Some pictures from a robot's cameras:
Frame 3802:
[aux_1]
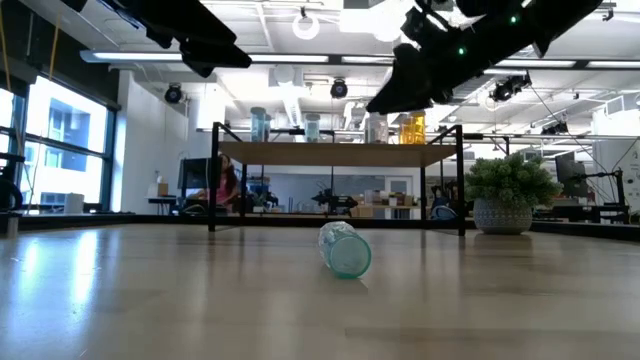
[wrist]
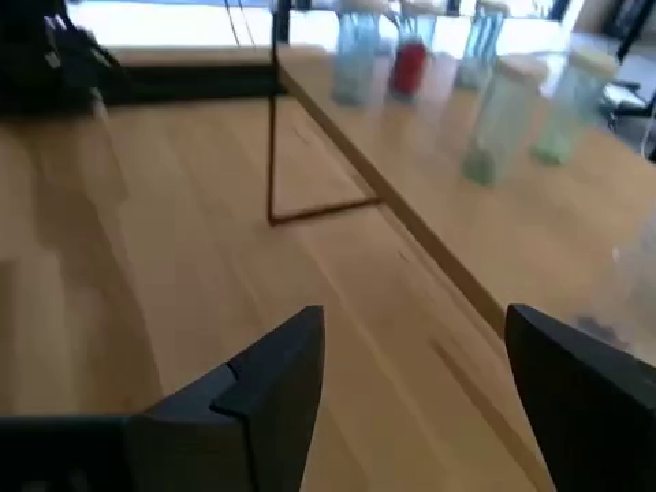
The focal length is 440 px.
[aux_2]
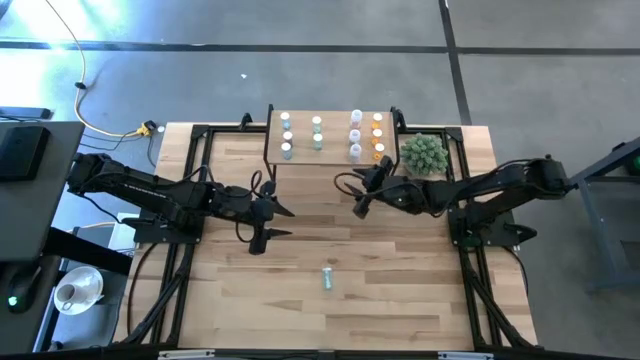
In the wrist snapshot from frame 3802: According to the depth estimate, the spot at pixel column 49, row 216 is 0.385 m from the camera.
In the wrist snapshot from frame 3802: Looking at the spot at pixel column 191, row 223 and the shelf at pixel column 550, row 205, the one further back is the spot at pixel column 191, row 223.
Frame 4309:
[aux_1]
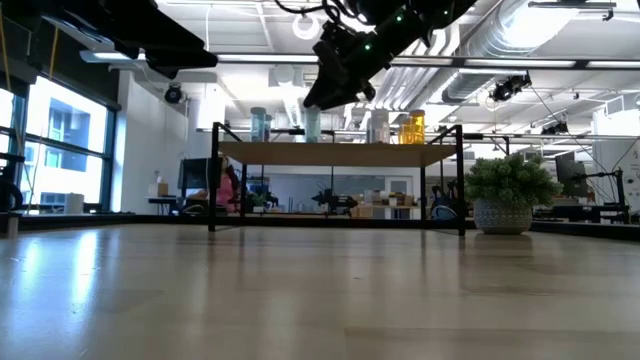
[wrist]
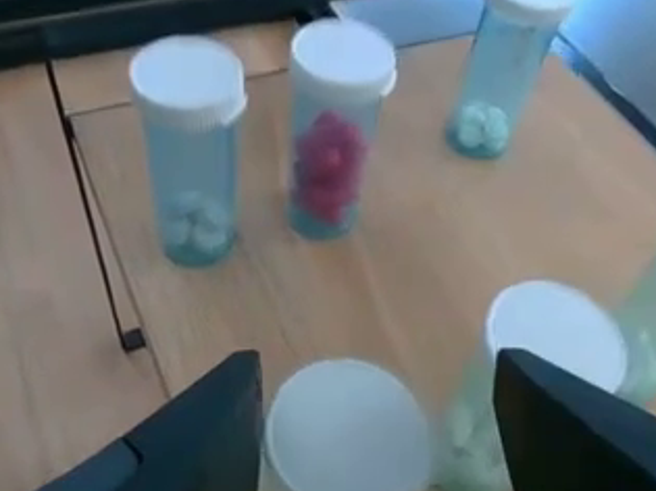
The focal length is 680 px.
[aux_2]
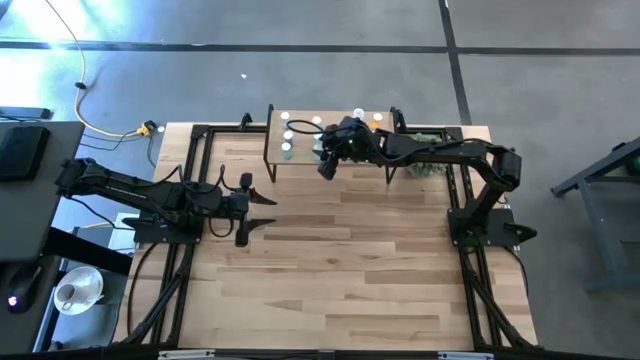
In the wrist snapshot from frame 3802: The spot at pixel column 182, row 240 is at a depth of 0.382 m.
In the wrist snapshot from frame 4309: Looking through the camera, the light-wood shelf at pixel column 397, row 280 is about 0.203 m away.
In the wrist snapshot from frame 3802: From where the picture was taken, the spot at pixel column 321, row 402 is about 0.286 m away.
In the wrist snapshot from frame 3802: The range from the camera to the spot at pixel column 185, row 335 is 0.314 m.
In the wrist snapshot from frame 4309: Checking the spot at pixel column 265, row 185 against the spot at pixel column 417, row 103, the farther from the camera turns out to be the spot at pixel column 417, row 103.
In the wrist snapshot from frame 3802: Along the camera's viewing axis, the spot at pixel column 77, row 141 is 0.469 m out.
